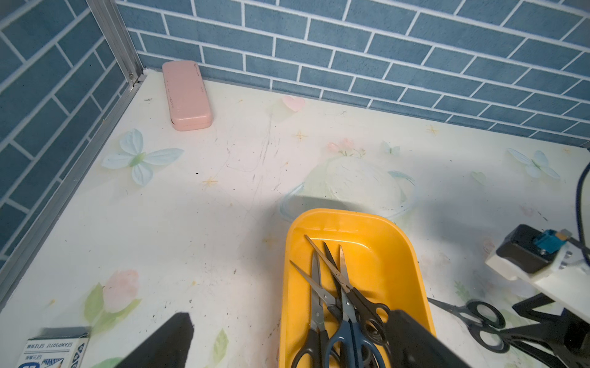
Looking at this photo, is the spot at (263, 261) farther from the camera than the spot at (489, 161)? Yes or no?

no

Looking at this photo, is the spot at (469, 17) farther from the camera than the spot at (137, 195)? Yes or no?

yes

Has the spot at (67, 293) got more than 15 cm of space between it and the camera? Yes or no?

yes

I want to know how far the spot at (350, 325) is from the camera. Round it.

about 24 cm

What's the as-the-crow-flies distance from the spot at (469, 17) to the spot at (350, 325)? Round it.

about 51 cm

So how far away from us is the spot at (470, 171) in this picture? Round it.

about 44 cm

